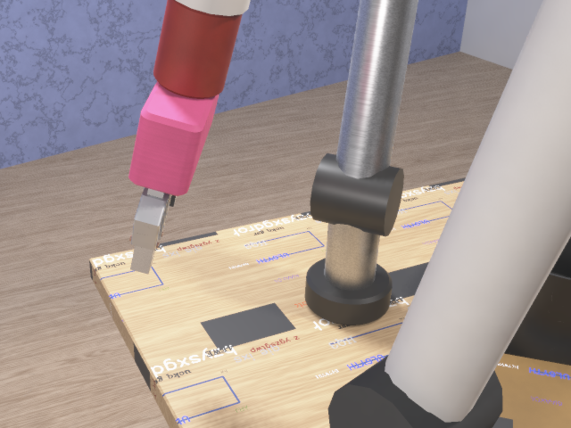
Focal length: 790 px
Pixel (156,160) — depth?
0.58 meters
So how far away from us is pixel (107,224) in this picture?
2.53 meters
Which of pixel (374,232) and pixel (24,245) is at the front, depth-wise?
Pixel (374,232)
